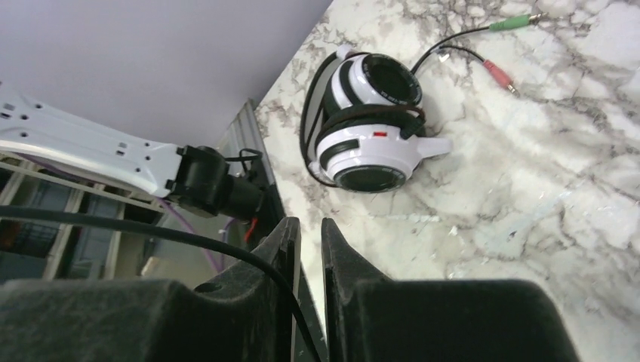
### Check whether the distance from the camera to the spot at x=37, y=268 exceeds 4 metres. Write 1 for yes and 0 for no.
0

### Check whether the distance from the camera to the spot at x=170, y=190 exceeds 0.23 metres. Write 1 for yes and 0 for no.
1

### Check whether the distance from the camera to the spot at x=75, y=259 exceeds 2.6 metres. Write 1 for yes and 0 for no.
0

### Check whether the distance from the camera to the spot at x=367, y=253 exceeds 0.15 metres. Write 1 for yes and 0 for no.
1

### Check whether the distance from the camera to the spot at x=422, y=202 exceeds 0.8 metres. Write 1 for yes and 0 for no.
0

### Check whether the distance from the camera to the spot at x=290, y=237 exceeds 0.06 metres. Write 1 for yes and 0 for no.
1

